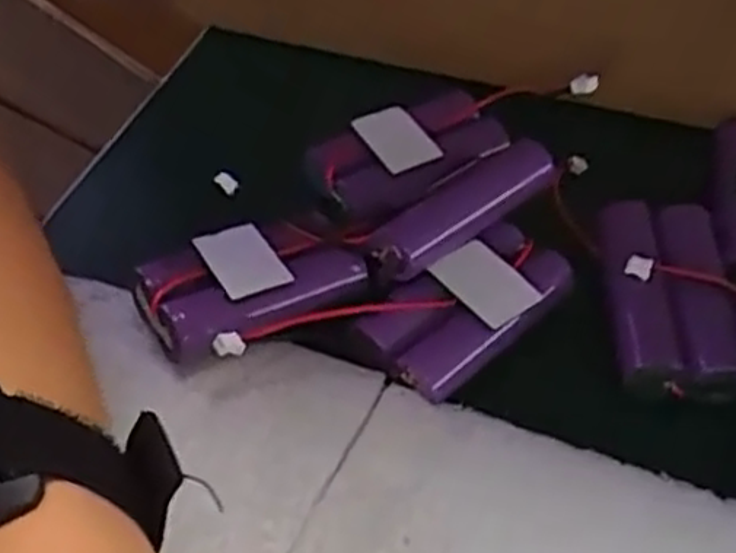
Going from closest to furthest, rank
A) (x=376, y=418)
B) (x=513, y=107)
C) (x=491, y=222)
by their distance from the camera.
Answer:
(x=376, y=418) → (x=491, y=222) → (x=513, y=107)

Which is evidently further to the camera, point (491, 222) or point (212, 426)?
point (491, 222)

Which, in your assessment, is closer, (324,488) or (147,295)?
(324,488)

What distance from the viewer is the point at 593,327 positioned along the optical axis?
293 mm

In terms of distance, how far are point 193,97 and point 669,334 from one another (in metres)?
0.221

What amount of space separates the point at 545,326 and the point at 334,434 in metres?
0.079

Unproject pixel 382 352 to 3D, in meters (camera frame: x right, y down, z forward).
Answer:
(0.004, 0.022, 0.280)

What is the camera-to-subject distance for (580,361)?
28.9cm

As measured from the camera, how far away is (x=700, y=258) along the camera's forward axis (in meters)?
0.308

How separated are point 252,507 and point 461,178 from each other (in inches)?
5.28

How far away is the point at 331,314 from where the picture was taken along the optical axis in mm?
284

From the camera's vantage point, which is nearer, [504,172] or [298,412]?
[298,412]

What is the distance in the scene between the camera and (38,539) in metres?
0.176

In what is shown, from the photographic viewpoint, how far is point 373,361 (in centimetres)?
28.0

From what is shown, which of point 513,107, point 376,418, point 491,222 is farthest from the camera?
point 513,107

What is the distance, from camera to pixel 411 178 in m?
0.325

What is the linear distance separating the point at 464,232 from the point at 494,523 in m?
0.094

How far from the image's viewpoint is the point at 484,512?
0.823 feet

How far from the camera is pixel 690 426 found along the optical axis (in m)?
0.284

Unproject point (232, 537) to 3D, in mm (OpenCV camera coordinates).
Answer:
(-34, 66, 238)

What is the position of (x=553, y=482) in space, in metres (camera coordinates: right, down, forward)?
(0.050, 0.056, 0.258)

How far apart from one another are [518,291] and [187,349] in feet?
0.328

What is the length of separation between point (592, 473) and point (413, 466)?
0.160 feet
